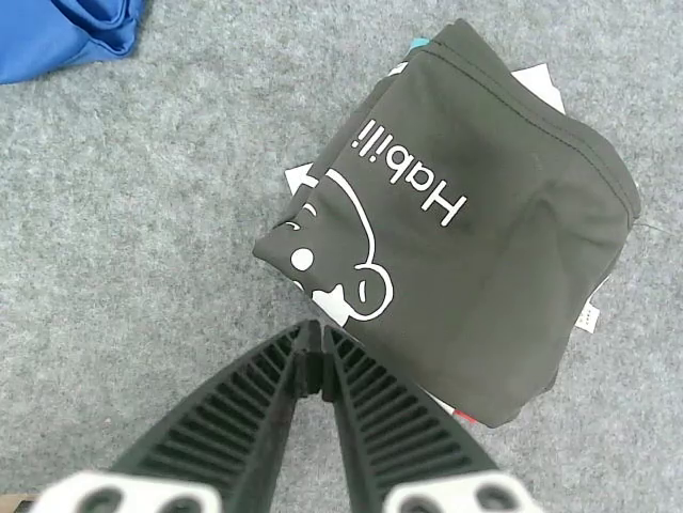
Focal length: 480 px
**Question:** Which is the more distant of point (85, 86) and point (661, 229)?
**Answer:** point (661, 229)

**Question:** How far off is point (152, 301) from whoever took this picture? Measure in cm. Roughly is fine. Number only.
**Answer:** 28

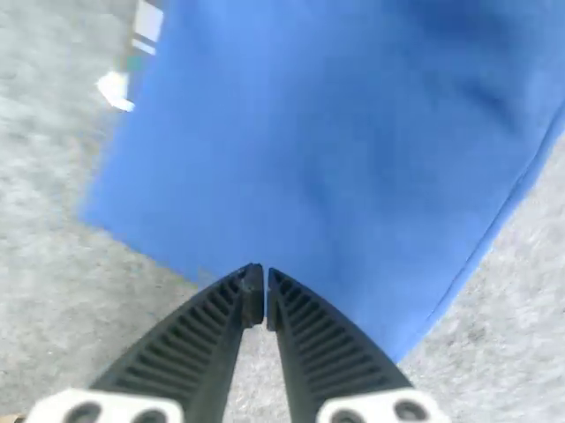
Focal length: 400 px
**Question:** Which is the more distant of point (47, 67) and point (538, 409)?
**Answer:** point (538, 409)

**Question:** How far off is point (410, 197) from whoever took this picture? Measure in cm. Roughly is fine. Number only.
**Answer:** 23

